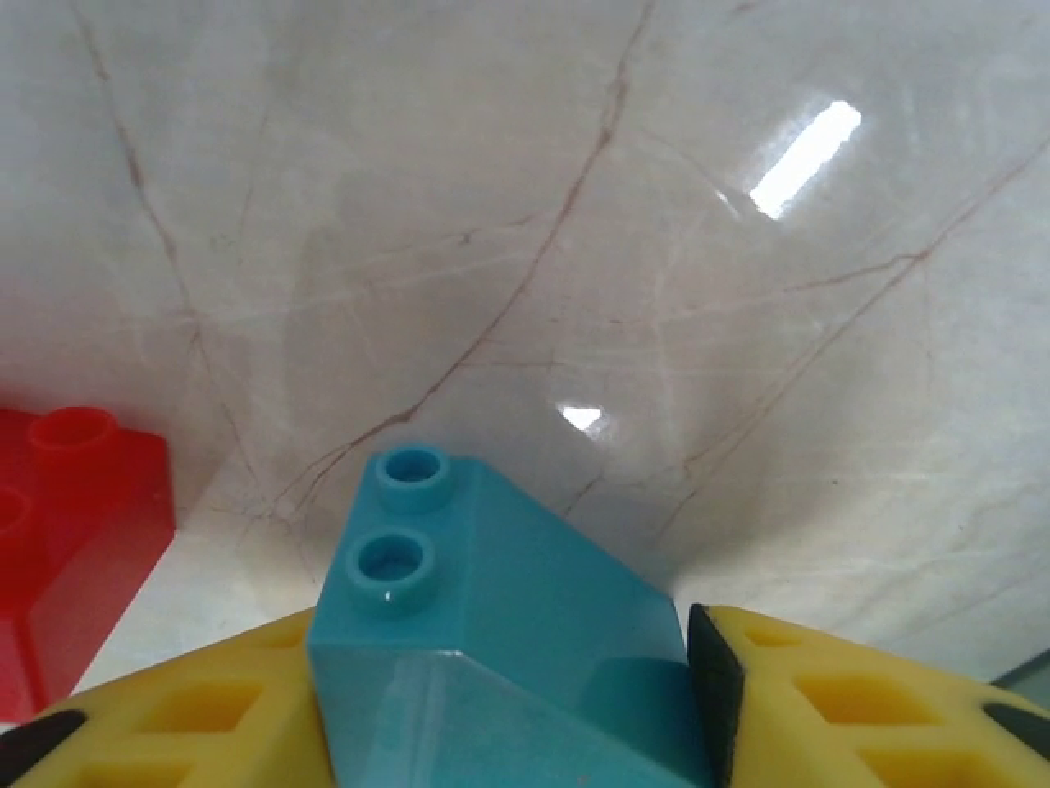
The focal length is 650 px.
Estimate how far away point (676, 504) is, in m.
0.094
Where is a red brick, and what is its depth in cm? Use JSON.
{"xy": [68, 542], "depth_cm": 7.1}
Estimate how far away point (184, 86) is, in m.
0.066
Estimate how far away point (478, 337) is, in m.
0.081
